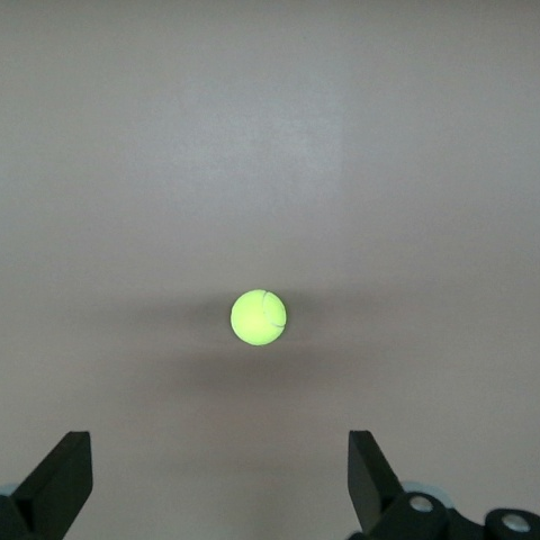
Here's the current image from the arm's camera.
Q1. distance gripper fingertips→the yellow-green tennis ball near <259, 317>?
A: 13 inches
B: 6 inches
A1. A

